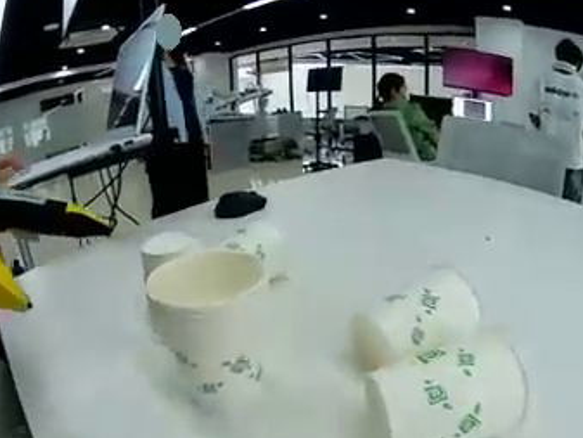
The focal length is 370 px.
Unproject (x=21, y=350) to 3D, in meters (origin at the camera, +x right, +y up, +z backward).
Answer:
(-0.281, -0.118, -0.282)

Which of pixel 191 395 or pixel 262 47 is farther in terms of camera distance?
pixel 262 47

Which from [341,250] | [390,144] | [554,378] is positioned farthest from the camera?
[390,144]

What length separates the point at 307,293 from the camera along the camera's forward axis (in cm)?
37.4

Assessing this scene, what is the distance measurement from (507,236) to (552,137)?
64.6 cm

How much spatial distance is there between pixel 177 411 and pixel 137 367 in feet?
0.22

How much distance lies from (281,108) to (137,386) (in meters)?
5.78

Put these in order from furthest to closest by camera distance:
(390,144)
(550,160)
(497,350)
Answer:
1. (390,144)
2. (550,160)
3. (497,350)

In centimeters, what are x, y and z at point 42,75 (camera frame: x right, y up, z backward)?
(-391.2, 258.0, -456.8)

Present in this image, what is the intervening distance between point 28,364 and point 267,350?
0.24m

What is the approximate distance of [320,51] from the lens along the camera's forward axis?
5.50 metres

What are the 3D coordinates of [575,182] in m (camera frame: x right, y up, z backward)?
(1.814, 0.352, -1.837)

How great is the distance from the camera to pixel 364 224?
588 mm

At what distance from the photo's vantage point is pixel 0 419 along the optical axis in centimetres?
19.0

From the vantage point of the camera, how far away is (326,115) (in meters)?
5.11

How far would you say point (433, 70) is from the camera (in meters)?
5.04

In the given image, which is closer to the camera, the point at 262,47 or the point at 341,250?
the point at 341,250

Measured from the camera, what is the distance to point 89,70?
4999 millimetres

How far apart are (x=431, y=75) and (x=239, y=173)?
3280 mm

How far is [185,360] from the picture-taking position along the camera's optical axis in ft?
0.66

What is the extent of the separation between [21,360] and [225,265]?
0.798 ft

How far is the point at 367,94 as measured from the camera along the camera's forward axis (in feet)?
17.54

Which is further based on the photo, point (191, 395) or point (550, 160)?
point (550, 160)
